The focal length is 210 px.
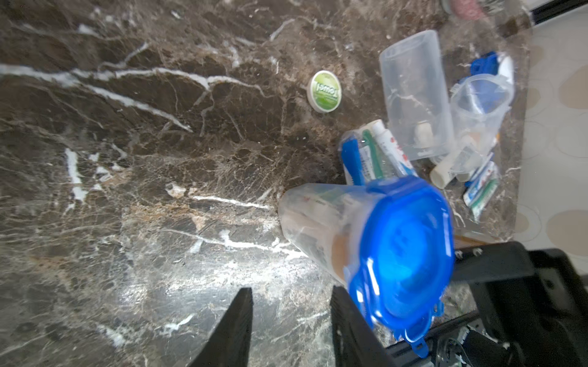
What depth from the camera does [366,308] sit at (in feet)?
0.36

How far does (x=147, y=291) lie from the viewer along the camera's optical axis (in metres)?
0.19

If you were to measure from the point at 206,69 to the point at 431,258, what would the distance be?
24.1 centimetres

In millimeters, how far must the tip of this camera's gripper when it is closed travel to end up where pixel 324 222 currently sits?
65

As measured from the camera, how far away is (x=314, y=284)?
27.3 centimetres

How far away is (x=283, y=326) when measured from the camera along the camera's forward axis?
0.838ft

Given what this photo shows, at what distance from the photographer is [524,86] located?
1.777 ft

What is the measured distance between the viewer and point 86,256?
16.9 cm

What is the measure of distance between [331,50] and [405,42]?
9.0 cm

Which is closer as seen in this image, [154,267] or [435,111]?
[154,267]

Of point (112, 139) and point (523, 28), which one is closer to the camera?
point (112, 139)

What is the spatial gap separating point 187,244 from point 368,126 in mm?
239

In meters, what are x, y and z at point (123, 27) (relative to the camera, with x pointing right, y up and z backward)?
(-0.141, 0.123, -0.172)

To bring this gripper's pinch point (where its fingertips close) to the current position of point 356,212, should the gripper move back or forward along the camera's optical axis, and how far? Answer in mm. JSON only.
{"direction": "forward", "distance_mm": 29}

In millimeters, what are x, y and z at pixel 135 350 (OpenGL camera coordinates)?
(-143, -143, -188)

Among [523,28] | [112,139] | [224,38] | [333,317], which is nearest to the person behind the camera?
[333,317]

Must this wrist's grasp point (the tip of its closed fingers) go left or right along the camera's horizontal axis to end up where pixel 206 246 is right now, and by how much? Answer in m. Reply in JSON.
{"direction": "left", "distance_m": 0.086}

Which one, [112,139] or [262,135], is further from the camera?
[262,135]

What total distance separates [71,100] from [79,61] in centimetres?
3.0

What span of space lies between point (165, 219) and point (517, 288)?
305mm

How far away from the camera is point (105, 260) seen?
175 millimetres

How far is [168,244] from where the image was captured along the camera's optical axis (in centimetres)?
19.5

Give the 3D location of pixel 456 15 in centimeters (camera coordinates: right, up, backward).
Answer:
(28.6, 27.2, -35.5)

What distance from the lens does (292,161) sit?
0.818ft

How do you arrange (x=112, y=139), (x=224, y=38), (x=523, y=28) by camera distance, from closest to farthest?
(x=112, y=139)
(x=224, y=38)
(x=523, y=28)

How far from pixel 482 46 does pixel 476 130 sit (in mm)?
217

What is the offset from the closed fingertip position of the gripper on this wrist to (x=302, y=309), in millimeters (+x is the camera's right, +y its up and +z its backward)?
(14, -103, -171)
